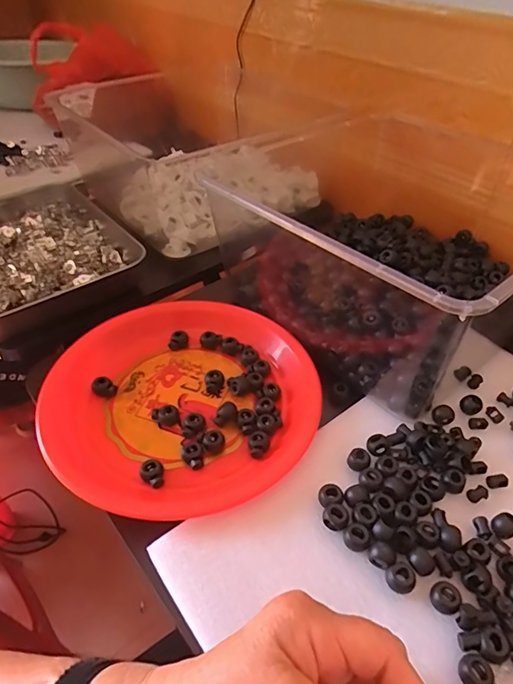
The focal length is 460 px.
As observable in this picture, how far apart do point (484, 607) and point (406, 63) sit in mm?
537

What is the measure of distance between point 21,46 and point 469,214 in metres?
1.024

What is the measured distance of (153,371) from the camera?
1.413 ft

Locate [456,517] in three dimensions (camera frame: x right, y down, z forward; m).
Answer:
(0.142, 0.124, 0.324)

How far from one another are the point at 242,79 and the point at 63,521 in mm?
971

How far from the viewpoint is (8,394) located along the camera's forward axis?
806mm

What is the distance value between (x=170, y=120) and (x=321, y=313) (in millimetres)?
691

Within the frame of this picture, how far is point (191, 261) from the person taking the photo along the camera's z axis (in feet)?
1.853

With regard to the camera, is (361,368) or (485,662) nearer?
(485,662)

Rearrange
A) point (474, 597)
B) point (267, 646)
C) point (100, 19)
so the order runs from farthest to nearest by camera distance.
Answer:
point (100, 19) → point (474, 597) → point (267, 646)

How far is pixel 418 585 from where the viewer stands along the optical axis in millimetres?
287

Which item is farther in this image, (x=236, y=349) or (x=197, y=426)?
(x=236, y=349)

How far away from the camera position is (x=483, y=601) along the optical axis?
27.8 centimetres

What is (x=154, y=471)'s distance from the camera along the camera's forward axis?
342mm

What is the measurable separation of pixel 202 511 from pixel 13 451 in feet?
3.486

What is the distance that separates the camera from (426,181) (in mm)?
572

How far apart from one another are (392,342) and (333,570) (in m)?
0.205

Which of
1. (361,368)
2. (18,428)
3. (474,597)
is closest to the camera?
(474,597)

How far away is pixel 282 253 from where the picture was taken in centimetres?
52.2

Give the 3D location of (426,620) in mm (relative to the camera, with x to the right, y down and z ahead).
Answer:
(103, 168, 277)

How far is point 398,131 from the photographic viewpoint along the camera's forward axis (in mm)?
569

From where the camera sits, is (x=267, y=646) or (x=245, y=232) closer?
(x=267, y=646)

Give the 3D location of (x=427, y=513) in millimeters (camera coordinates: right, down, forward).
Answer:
(120, 120, 320)
